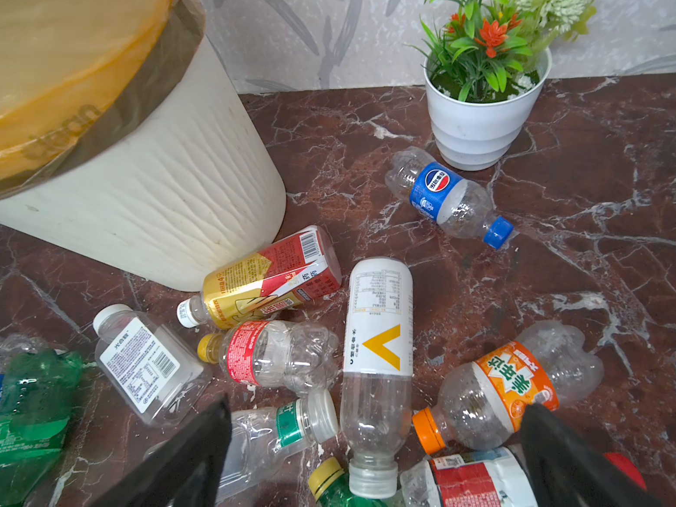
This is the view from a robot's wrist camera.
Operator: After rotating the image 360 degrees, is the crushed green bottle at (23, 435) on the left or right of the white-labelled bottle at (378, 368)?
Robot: left
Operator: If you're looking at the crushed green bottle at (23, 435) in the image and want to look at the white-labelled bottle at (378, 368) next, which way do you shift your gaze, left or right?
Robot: right
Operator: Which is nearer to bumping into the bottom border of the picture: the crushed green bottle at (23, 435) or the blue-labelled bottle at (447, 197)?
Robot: the crushed green bottle
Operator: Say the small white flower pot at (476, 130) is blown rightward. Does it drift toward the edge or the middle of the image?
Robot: the edge
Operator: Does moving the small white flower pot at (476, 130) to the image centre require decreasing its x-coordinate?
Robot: yes
